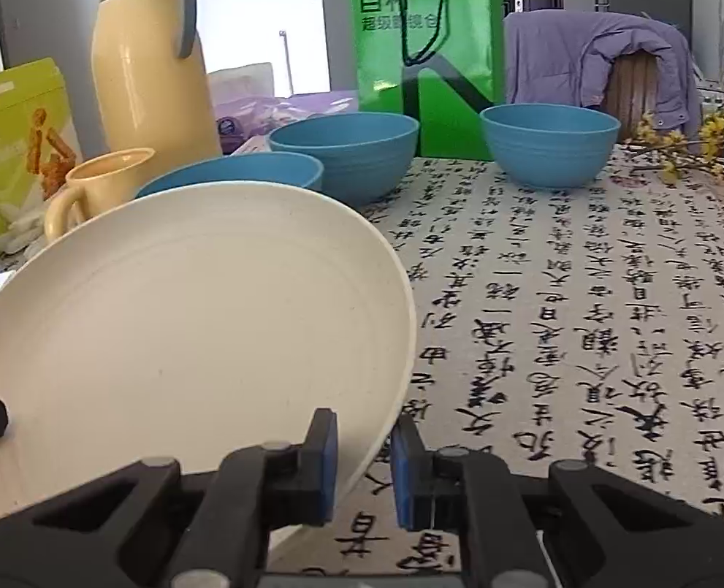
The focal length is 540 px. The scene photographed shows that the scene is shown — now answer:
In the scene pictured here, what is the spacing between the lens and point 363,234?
7.68 inches

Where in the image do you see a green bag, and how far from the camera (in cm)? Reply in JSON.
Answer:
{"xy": [427, 44], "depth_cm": 58.7}

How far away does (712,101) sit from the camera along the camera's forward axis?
159.9cm

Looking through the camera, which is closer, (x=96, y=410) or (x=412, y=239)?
(x=96, y=410)

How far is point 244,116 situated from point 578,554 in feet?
2.454

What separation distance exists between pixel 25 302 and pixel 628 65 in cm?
124.6

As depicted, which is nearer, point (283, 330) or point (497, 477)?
point (497, 477)

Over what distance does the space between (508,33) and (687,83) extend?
444mm

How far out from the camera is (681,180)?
552mm

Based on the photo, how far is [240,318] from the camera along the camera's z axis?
21.1cm

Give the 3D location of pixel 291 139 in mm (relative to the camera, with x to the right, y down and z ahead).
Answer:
(-74, -162, 555)

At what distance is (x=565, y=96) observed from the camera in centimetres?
112.9

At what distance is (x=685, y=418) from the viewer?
0.791ft

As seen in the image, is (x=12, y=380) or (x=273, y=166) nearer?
(x=12, y=380)

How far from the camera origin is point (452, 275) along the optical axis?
0.389m

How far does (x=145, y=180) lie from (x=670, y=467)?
1.568 feet

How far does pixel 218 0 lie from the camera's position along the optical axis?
273.5 centimetres

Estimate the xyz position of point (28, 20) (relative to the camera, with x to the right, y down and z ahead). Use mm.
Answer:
(-2564, -2112, 3211)
